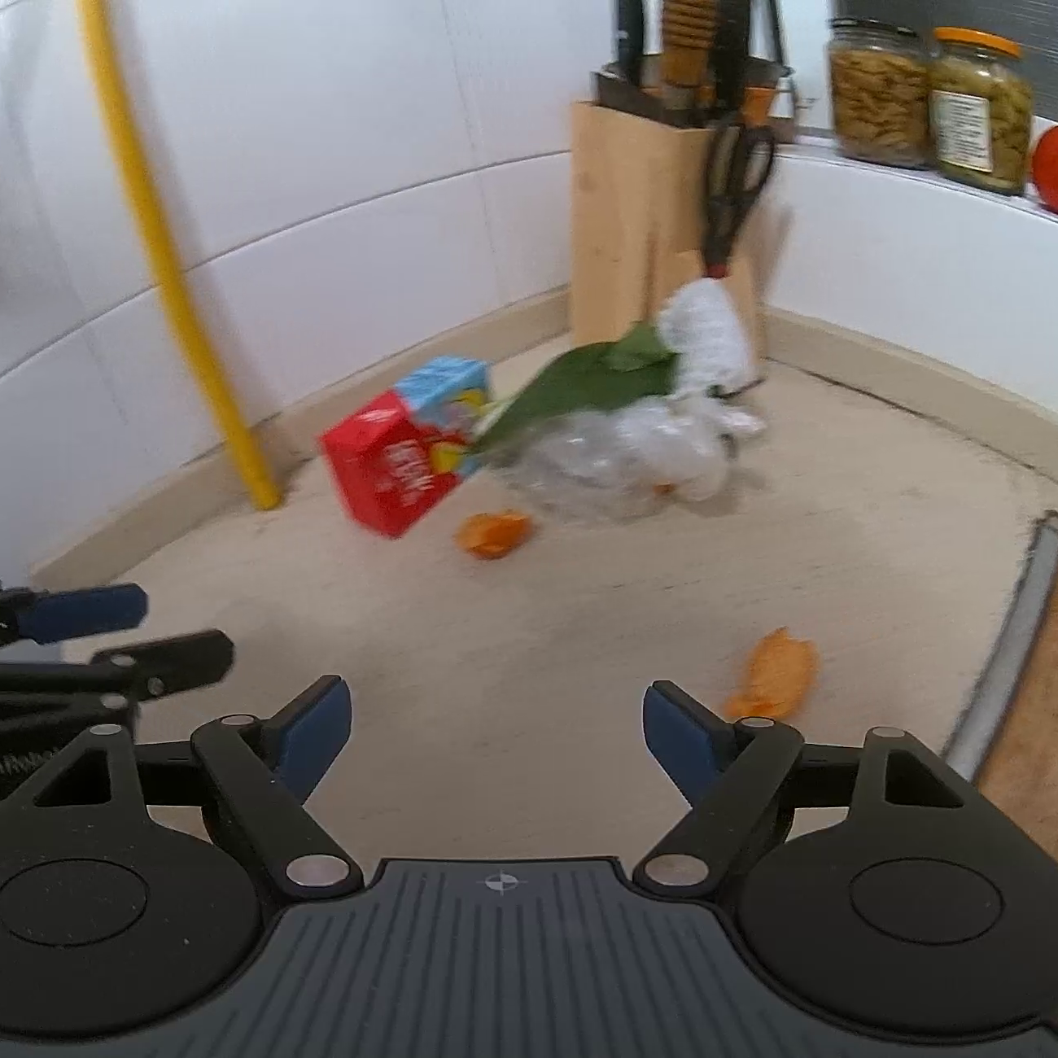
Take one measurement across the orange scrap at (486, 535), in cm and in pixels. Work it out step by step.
True size ≈ 4.3 cm
Edges: (456, 540), (531, 530)
Apparent size = √((531 - 456)² + (540 - 530)²) = 76 px
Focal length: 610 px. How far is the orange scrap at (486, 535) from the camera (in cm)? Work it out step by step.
Distance = focal length × true size / apparent size = 610 × 4.3 / 76 = 34.5 cm
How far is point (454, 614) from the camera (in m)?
0.300
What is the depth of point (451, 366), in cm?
36.5
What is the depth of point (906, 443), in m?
0.340
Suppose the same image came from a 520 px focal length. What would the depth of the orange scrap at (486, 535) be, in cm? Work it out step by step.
Distance = focal length × true size / apparent size = 520 × 4.3 / 76 = 29.4 cm
